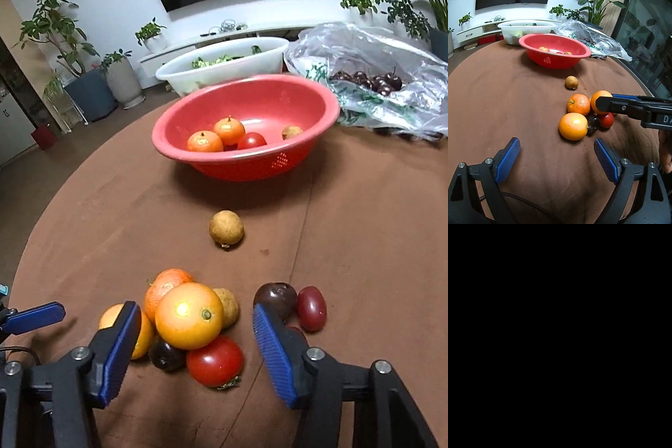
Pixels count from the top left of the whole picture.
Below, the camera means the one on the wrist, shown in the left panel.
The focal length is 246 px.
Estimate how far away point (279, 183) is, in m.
0.215
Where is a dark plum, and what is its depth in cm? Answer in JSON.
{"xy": [275, 296], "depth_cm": 13.2}
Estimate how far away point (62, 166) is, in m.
1.830
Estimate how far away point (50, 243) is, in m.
0.295
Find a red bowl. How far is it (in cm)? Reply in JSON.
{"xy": [323, 102], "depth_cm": 18.8}
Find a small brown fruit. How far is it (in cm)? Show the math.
Location: (226, 227)
Opposite edges: (217, 212), (234, 246)
Apparent size = √((234 - 217)² + (246 - 212)²) = 38 px
Physical size ≈ 2.9 cm
Depth = focal length · physical size / apparent size = 246 · 2.9 / 38 = 18.8 cm
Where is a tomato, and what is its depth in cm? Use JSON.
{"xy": [215, 361], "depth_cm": 12.1}
